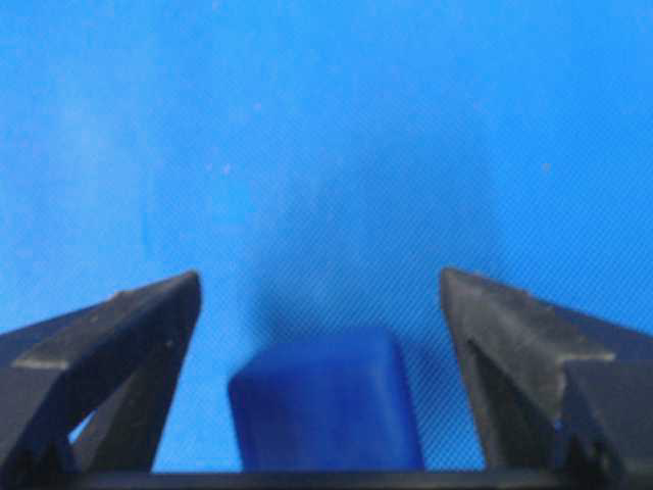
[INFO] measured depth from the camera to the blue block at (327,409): 132 millimetres
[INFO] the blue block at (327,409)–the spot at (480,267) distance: 73 millimetres
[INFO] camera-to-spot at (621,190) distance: 184 millimetres
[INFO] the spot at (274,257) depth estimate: 191 millimetres
